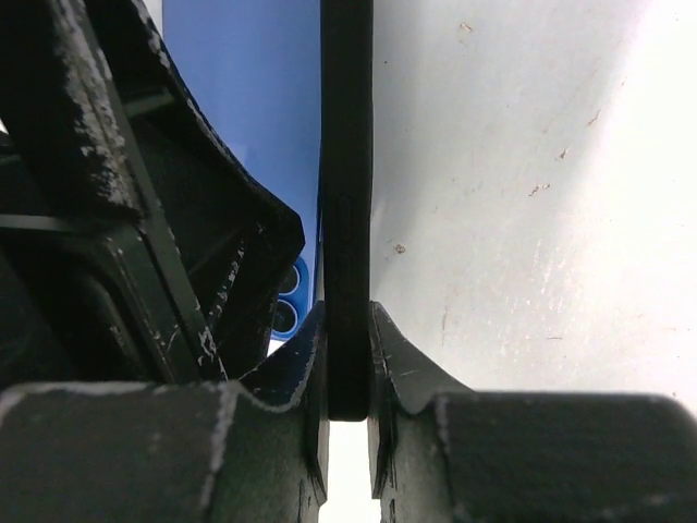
**how far behind the spot at column 184, row 307, depth-wise, is the spot at column 339, row 256?**
3.8 centimeters behind.

**Which is closest to the camera between the spot at column 471, row 274 and the spot at column 342, row 36?**
It looks like the spot at column 342, row 36 is nearer.

**Is the spot at column 219, row 259 at a shallower depth than the spot at column 490, row 94?**
yes

**For this image, determine the depth of the spot at column 358, row 153.**
It's 10.6 centimeters away.

**Find the real distance, not the image one, between the spot at column 342, row 36 and the spot at column 490, row 94.**
Roughly 8.7 centimeters.

